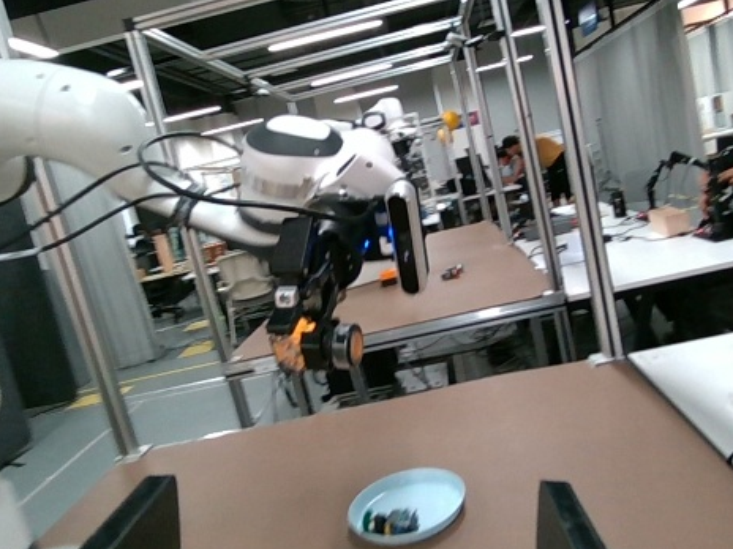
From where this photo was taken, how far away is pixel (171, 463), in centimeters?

138.7

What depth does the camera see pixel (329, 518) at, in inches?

39.0

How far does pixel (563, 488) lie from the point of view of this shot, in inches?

5.3

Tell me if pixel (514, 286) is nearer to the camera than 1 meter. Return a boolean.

False

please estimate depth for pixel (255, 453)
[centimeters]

131.5

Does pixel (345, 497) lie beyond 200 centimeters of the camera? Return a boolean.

False

